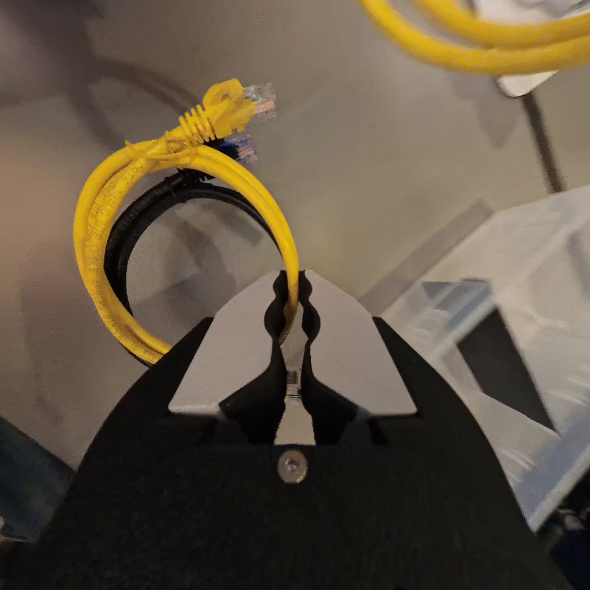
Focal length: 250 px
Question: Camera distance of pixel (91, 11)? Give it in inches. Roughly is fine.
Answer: about 7 inches

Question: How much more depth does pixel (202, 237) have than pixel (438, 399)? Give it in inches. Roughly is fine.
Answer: about 6 inches

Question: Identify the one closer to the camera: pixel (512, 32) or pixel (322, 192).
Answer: pixel (512, 32)

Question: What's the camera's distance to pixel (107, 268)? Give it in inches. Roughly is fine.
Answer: about 5 inches

